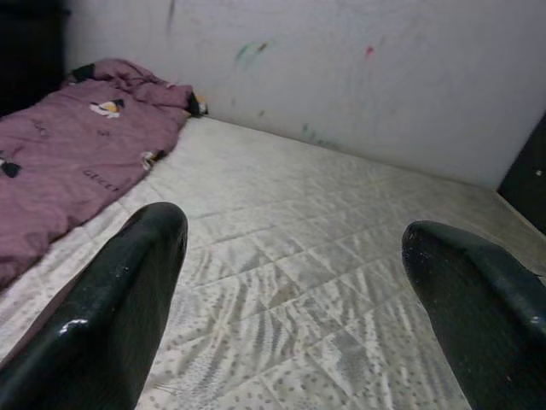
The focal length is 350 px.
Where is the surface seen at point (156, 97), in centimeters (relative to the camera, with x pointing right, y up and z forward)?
(-41.2, 37.2, 119.7)

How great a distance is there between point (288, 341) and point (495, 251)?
0.504 metres

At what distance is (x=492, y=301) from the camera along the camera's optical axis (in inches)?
2.54

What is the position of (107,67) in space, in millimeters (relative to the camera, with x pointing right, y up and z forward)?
(-591, 485, 1217)

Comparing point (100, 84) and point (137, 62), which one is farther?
point (137, 62)

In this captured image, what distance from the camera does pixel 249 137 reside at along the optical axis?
124.3 centimetres

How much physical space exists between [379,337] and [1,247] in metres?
0.617

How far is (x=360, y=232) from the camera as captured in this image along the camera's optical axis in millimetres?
863

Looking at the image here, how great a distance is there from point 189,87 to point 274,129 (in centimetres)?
34.7

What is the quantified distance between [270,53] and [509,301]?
50.92 inches

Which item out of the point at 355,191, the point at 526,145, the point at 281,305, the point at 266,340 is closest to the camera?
the point at 266,340

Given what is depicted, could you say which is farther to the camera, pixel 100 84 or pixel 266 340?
pixel 100 84

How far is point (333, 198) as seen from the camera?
3.247 ft

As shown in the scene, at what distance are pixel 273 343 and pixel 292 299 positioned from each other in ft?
0.341

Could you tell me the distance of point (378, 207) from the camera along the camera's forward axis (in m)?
1.010

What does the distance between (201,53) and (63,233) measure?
0.875 m

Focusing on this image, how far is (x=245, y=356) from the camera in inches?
19.47

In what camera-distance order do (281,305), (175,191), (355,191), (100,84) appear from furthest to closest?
(100,84) > (355,191) > (175,191) > (281,305)

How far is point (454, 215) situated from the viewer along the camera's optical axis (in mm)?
1093

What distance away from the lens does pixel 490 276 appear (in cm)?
6.7

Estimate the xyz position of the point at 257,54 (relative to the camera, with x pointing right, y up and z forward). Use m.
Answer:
(-0.064, 0.538, 1.231)

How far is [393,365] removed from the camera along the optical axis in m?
0.541

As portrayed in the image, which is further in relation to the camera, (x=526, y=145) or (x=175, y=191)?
(x=526, y=145)
